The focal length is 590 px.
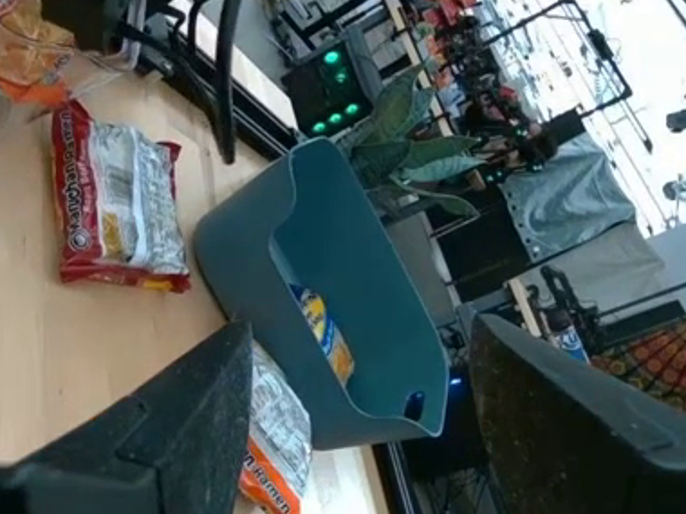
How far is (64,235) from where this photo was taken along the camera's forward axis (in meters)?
0.36

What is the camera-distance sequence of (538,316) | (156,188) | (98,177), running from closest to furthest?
(98,177)
(156,188)
(538,316)

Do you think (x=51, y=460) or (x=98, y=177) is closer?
(x=51, y=460)

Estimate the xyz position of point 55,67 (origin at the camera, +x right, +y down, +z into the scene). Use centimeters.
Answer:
(-17.1, -11.3, 33.3)

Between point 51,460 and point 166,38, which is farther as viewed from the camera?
point 166,38

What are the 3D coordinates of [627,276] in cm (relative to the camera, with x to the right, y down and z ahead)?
(197.8, 13.7, 421.5)

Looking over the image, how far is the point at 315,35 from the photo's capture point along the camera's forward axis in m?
4.06

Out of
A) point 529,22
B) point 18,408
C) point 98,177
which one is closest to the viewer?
point 18,408

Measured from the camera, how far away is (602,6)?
4191 millimetres

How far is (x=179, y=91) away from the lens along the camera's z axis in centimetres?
60.3

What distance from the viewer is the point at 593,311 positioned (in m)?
3.49

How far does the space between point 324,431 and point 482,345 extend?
1.398ft

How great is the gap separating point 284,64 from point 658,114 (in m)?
2.66

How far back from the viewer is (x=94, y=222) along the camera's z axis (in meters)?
0.37

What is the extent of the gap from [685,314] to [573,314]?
104.7 cm

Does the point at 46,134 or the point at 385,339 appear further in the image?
the point at 385,339

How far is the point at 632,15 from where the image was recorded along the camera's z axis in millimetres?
4144

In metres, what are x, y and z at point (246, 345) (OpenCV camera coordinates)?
(-0.016, 0.015, 0.097)

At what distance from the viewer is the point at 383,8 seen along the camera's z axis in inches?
153.57

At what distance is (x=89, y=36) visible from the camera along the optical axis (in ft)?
0.91

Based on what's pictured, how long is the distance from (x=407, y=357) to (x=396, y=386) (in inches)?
1.37

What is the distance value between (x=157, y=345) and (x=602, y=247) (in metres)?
4.43
